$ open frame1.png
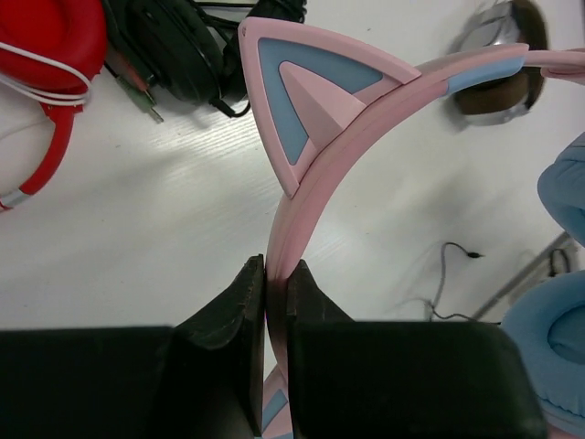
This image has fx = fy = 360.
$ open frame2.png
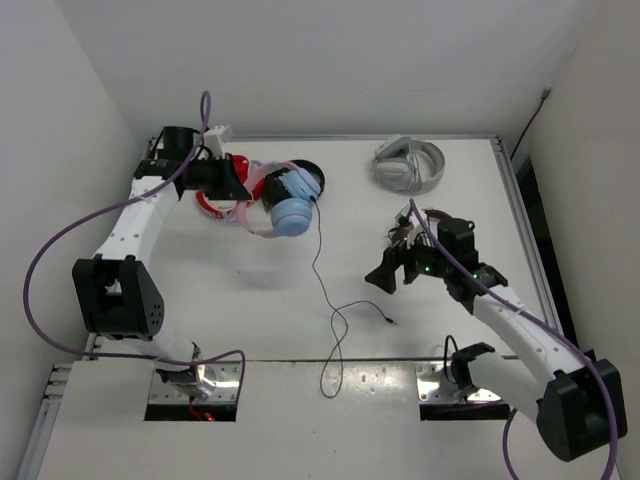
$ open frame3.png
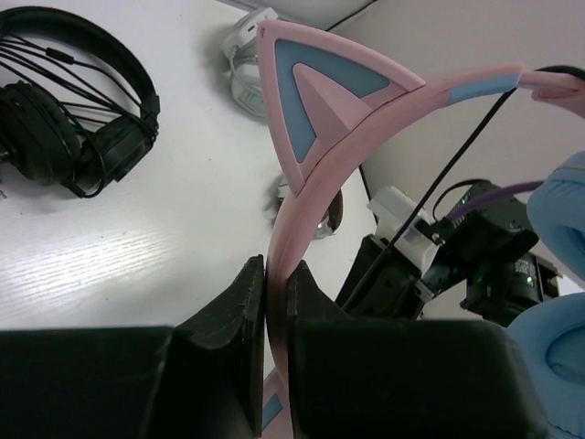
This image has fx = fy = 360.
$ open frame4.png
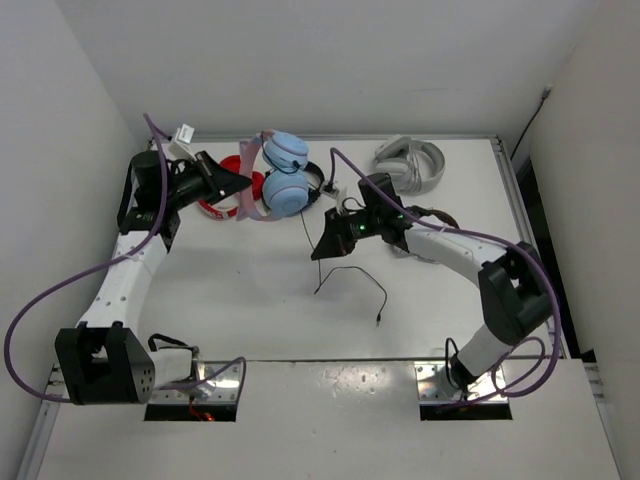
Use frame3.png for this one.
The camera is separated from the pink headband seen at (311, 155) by 4 in.
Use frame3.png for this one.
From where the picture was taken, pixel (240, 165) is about 22 in away.
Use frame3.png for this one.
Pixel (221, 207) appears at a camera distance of 20 in.
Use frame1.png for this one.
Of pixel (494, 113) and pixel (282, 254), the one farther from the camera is pixel (494, 113).
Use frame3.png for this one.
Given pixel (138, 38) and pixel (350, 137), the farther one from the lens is pixel (138, 38).
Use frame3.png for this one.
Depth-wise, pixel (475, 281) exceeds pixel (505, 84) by 10 in.
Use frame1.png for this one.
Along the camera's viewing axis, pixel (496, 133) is 20 in out.
